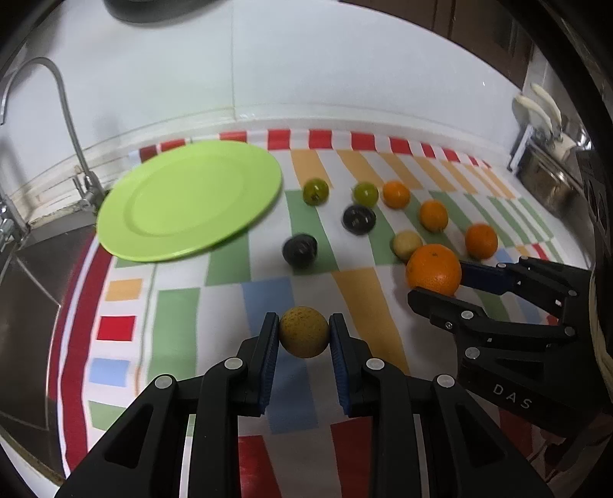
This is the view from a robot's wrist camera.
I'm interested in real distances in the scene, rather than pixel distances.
Between point (276, 342) and point (300, 82), the distance is 34.6 centimetres.
The image puts point (300, 82) at a depth of 27.5 centimetres.
From the look of it, point (313, 407) is 12.0 centimetres from the camera.
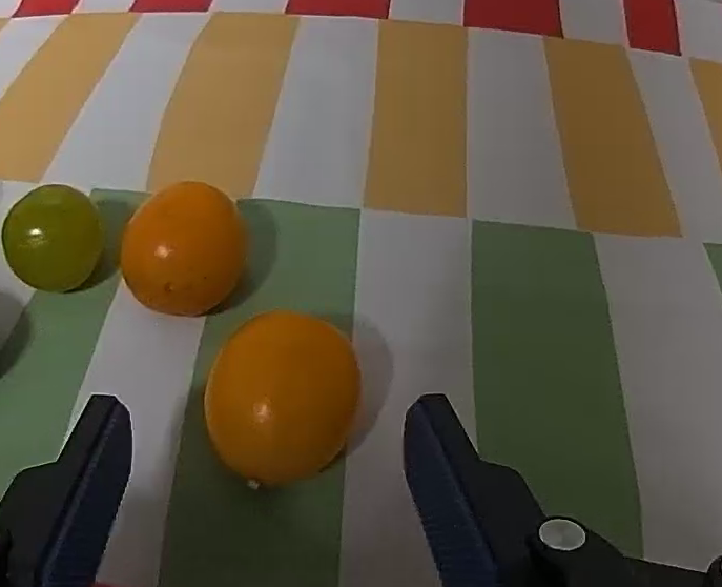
Between point (192, 152) and point (264, 470), the distance is 11.4 centimetres.
The image puts point (707, 15) at a depth of 25.3 centimetres.
From the look of it, point (307, 468) is 12.7 centimetres from the camera.
